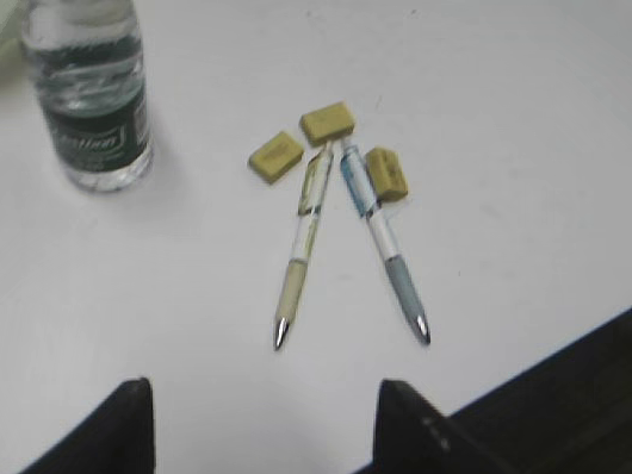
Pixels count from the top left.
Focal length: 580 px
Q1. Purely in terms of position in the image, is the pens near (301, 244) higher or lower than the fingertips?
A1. higher

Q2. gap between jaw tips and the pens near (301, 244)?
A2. 249 mm

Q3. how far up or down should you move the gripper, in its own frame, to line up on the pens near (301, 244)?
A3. down: 42 mm

